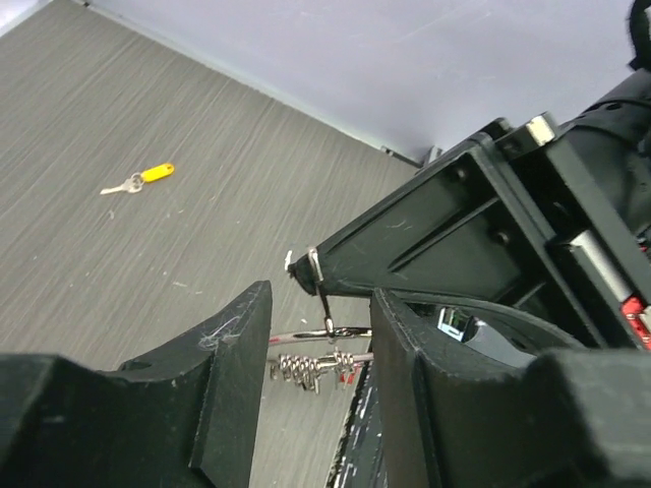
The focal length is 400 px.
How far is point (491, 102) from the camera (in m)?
0.650
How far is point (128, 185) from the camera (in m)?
0.561
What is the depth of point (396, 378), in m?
0.093
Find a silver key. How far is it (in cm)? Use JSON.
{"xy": [132, 185], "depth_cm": 56.3}
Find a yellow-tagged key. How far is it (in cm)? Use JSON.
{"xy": [155, 173], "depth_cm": 57.4}
